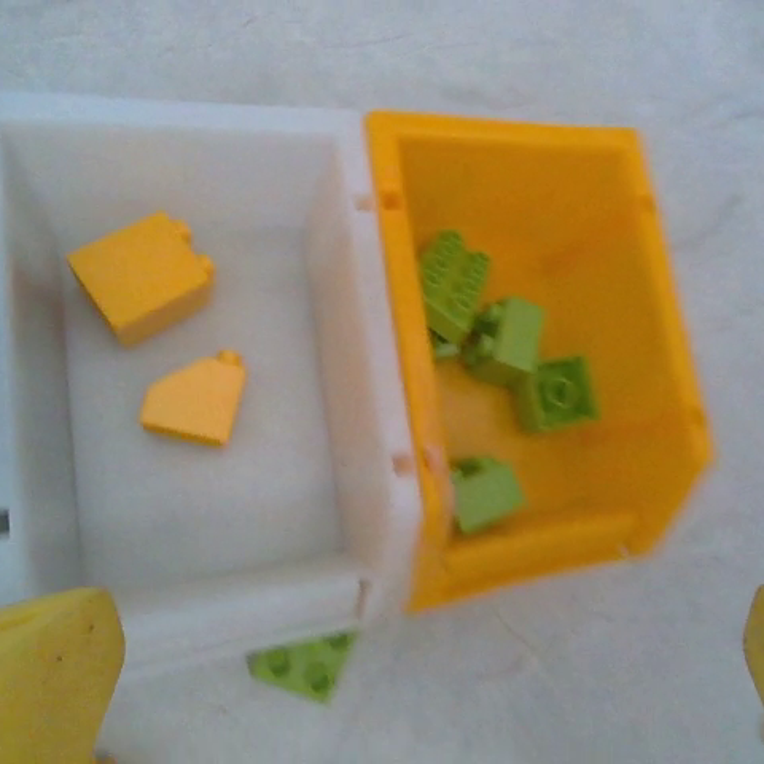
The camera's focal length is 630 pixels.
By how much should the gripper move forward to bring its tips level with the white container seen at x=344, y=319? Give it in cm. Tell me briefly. About 14.5 centimetres, forward only.
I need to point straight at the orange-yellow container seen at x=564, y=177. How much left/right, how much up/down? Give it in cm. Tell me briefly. It needs 5.9 centimetres right and 3.5 centimetres up.
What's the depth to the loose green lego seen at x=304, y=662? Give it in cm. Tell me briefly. Its depth is about 23.4 centimetres.
